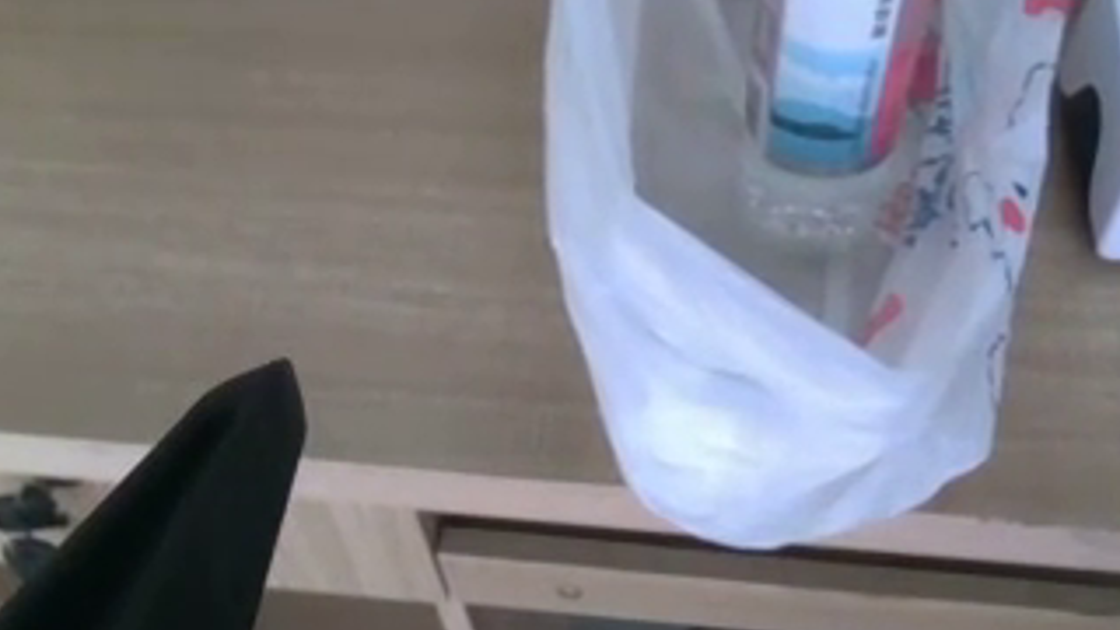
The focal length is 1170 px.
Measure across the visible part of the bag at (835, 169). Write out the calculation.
Actual size ~ 14.2 cm
Endpoints: (544, 169), (1044, 169)
Size in the image = 1044 - 544 = 500 px
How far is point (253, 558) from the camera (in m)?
0.11
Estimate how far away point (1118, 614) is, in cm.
45.5
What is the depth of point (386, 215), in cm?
44.7
